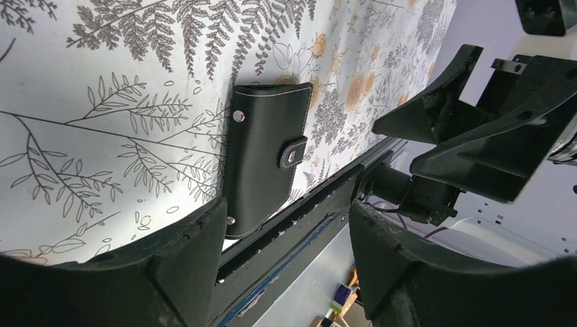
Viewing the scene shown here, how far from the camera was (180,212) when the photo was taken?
0.17 m

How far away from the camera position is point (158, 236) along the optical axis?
0.09 metres

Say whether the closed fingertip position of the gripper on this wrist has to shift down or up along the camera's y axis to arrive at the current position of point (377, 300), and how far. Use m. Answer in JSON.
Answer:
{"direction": "down", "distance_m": 0.026}

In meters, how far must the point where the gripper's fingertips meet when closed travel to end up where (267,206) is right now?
0.08

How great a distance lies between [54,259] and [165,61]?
9.5 cm

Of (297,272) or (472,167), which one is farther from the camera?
(297,272)

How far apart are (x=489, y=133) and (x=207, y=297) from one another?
0.21 metres

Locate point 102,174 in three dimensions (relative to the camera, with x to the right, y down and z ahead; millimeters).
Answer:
(-80, 3, 123)

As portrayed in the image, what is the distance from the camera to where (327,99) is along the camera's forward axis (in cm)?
28.0

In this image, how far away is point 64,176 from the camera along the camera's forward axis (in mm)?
111

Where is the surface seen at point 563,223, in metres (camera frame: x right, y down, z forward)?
(0.634, 0.132, 0.672)

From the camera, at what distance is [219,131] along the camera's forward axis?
0.567 ft

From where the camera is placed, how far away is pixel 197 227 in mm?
102

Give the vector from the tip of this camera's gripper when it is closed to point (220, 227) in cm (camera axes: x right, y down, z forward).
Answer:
(-3.0, 0.9, -1.5)

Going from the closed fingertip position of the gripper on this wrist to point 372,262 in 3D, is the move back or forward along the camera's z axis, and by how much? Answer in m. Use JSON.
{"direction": "back", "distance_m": 0.045}

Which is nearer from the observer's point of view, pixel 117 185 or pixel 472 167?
pixel 117 185

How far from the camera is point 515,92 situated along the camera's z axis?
23.2 centimetres

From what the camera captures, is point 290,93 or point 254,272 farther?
point 254,272

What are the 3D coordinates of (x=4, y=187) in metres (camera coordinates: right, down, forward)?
(-0.095, 0.007, 0.097)

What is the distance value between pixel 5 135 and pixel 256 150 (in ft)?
0.38

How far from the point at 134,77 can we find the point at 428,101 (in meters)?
0.26

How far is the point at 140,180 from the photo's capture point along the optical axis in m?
0.14

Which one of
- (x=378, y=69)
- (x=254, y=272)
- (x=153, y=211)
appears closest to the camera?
(x=153, y=211)

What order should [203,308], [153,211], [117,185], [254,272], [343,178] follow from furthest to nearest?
1. [343,178]
2. [254,272]
3. [153,211]
4. [117,185]
5. [203,308]

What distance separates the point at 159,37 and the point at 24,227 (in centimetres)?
8.8

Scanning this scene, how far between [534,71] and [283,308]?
1.294 ft

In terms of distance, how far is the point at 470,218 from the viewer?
0.47 meters
